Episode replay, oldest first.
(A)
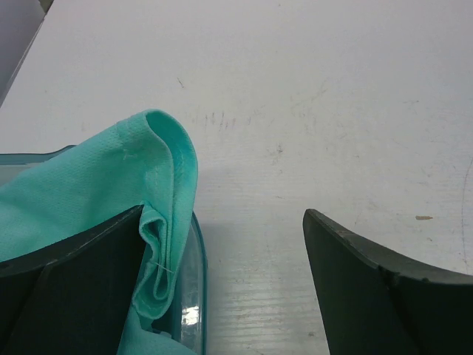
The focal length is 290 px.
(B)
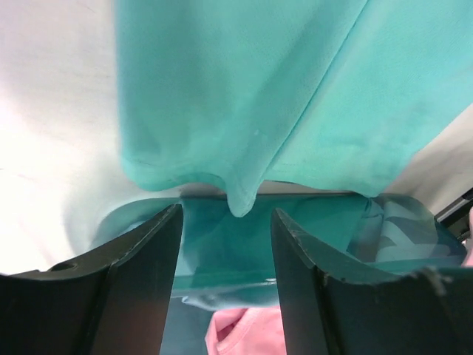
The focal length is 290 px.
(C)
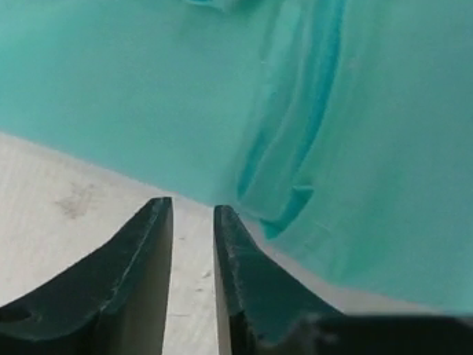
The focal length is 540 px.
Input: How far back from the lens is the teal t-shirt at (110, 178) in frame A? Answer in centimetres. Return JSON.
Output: {"answer_cm": 13.9}
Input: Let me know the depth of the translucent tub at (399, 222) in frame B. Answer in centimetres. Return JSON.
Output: {"answer_cm": 23.3}
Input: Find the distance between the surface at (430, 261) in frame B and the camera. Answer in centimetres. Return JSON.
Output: {"answer_cm": 19.7}
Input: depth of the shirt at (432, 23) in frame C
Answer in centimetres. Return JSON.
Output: {"answer_cm": 20.5}
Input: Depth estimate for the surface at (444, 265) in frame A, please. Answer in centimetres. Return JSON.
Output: {"answer_cm": 20.2}
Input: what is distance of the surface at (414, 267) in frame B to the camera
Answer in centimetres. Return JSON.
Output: {"answer_cm": 18.9}
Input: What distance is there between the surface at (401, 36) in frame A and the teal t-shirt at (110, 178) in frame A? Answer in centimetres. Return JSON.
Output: {"answer_cm": 36.1}
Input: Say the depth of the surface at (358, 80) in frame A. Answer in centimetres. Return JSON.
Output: {"answer_cm": 30.0}
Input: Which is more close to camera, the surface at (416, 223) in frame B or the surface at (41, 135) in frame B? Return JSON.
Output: {"answer": "surface at (41, 135) in frame B"}
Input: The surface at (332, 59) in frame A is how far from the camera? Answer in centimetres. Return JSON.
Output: {"answer_cm": 32.0}
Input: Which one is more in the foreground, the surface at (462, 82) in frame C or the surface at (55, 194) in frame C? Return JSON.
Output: {"answer": "surface at (462, 82) in frame C"}
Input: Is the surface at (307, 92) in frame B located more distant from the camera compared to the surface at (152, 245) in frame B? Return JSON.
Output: {"answer": true}
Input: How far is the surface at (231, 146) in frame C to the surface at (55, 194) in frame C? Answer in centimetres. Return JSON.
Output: {"answer_cm": 8.3}
